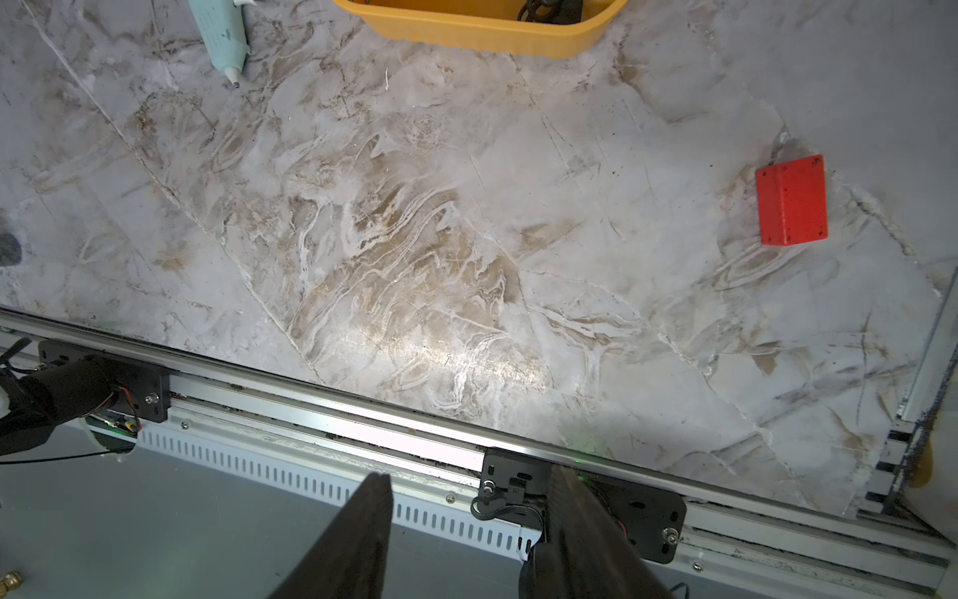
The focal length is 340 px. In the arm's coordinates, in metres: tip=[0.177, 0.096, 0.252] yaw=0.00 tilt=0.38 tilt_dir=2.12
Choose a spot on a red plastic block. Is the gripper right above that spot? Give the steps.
Red plastic block: pixel (793, 215)
Where the gripper would land: (525, 317)
Gap right in the image: about 0.199 m
Gap up in the image: about 0.088 m
Image right, in the arm's axes = (cos(yaw), sin(yaw)) = (cos(0.00), sin(0.00)) = (1.000, 0.000)
Image up, in the arm's axes = (-sin(yaw), cos(yaw)) = (0.000, 1.000)
Move = gap right * image right + gap up * image up = 0.199 * (1.000, 0.000) + 0.088 * (0.000, 1.000) = (0.199, 0.088) m
Goal = tip + move = (0.177, 0.096) + (0.199, 0.088) = (0.376, 0.184) m
Distance to move = sqrt(0.199^2 + 0.088^2) = 0.218 m
Lined up (within 0.02 m)? 0.218 >= 0.02, so no
